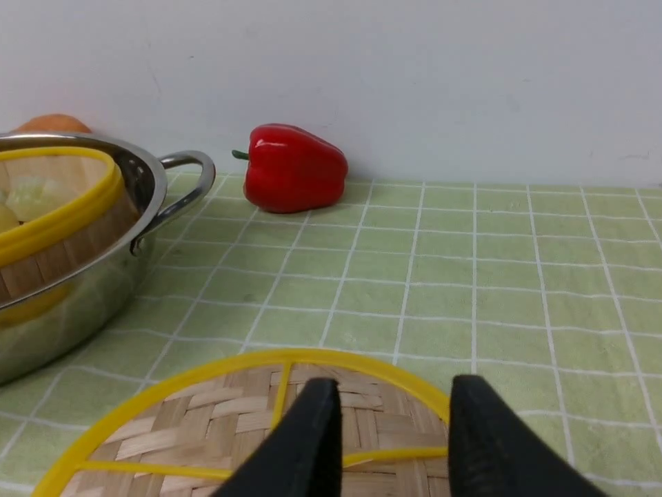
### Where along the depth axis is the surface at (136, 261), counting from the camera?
Looks like 40.2 cm.

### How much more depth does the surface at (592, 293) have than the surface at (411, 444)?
The surface at (592, 293) is 11.4 cm farther back.

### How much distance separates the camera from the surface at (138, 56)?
Close to 57.5 cm.

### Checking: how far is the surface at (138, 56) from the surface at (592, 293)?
The distance is about 43.3 cm.

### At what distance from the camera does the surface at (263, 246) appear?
Its depth is about 49.9 cm.

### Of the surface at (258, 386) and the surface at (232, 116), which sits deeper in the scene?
The surface at (232, 116) is further away.

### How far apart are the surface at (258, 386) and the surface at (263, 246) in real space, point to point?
Close to 16.7 cm.

